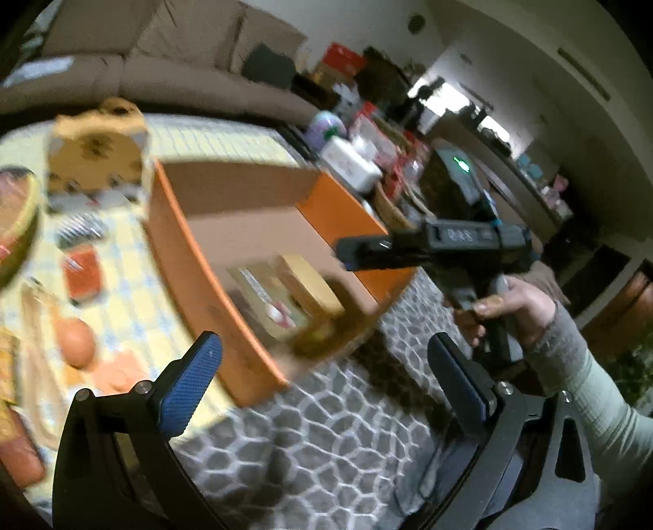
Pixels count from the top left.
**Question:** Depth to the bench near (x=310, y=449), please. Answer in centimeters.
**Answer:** 19cm.

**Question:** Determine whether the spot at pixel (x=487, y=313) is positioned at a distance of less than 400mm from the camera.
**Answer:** Yep.

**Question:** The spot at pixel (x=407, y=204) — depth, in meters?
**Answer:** 0.62m.

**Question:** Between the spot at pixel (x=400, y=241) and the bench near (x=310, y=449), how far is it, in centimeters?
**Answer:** 21cm.

